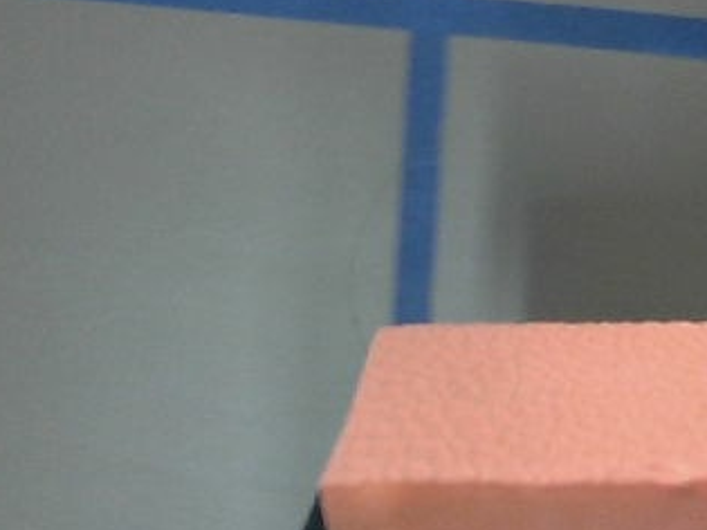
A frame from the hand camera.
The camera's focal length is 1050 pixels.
**Question:** From the camera's point of view, is the spot at 611,315 more than 14 centimetres away? Yes or no?
**Answer:** Yes

**Question:** What's the as-the-crow-flies distance from the spot at 663,165 to the spot at 553,79, in centimetres? Round it. Spell it out.
**Answer:** Three centimetres

**Question:** what is distance between the spot at 50,239 and the spot at 521,183
In centimetres, please. Round it. Spell it out.
**Answer:** Twelve centimetres

